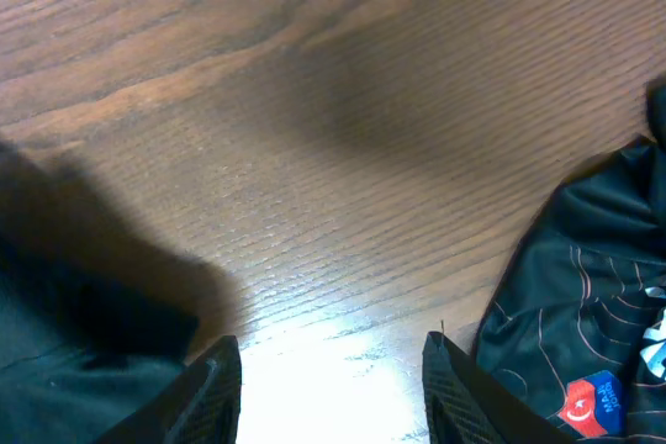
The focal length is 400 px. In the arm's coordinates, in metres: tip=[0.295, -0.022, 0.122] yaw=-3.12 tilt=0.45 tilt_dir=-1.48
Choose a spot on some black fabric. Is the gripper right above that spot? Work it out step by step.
Black fabric: at (602, 338)
Spot straight below the gripper: (337, 285)
Error right in the picture ≈ 0.146 m
Error up in the picture ≈ -0.028 m
Picture right, in the arm's axes = (cos(yaw), sin(yaw)) = (cos(-3.12), sin(-3.12)) = (-1.000, -0.022)
Picture up, in the arm's axes = (-sin(yaw), cos(yaw)) = (0.022, -1.000)
Move = error right * picture right + error up * picture up = 0.146 * (-1.000, -0.022) + (-0.028) * (0.022, -1.000) = (-0.147, 0.025) m
Target = tip + move = (0.295, -0.022) + (-0.147, 0.025) = (0.148, 0.003) m
Distance to move = sqrt((-0.147)^2 + 0.025^2) = 0.149 m
Lined up (within 0.02 m)? 0.149 >= 0.02, so no
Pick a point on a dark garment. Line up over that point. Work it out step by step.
Dark garment: at (63, 350)
Spot straight below the gripper: (337, 285)
Error right in the picture ≈ -0.136 m
Error up in the picture ≈ -0.029 m
Picture right, in the arm's axes = (cos(yaw), sin(yaw)) = (cos(-3.12), sin(-3.12)) = (-1.000, -0.022)
Picture up, in the arm's axes = (-sin(yaw), cos(yaw)) = (0.022, -1.000)
Move = error right * picture right + error up * picture up = -0.136 * (-1.000, -0.022) + (-0.029) * (0.022, -1.000) = (0.135, 0.032) m
Target = tip + move = (0.295, -0.022) + (0.135, 0.032) = (0.430, 0.010) m
Distance to move = sqrt(0.135^2 + 0.032^2) = 0.139 m
Lined up to begin with (within 0.02 m)? 0.139 >= 0.02, so no
